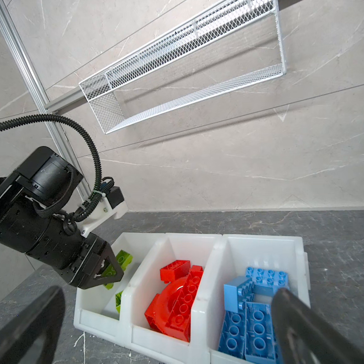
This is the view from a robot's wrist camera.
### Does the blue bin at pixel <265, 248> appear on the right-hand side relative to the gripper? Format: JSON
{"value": true}

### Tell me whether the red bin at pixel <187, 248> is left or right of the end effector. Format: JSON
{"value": "right"}

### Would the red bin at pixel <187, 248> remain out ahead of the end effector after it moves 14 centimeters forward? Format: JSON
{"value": true}

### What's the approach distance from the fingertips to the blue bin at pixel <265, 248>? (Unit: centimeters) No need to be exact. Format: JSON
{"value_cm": 19}

